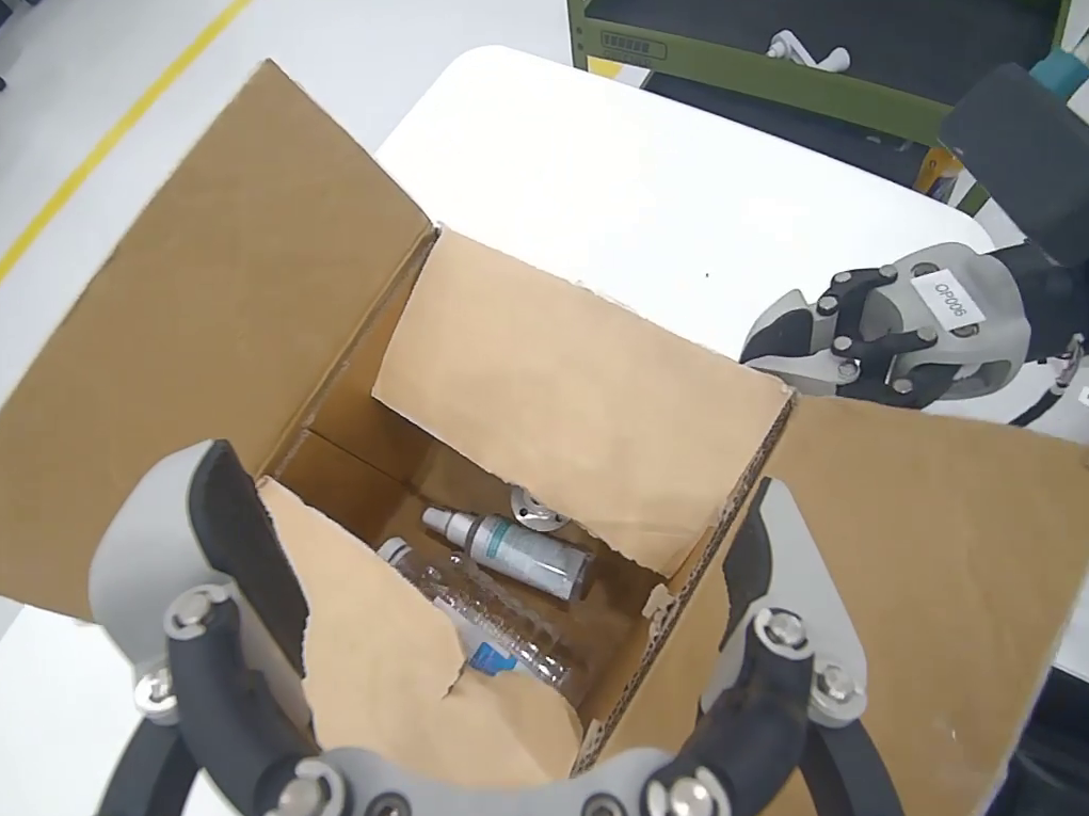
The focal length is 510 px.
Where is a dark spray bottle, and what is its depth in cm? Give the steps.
Pixel: (526, 556)
Opposite edges: (424, 513), (587, 581)
Size in the image = √((587 - 424)² + (581 - 513)²) = 177 px
Real size ≈ 14.1 cm
Distance from the camera = focal length · real size / size in the image = 510 · 14.1 / 177 = 40.6 cm
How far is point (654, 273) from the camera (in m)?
0.457
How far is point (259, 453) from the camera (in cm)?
30.0
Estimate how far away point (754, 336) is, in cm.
26.5
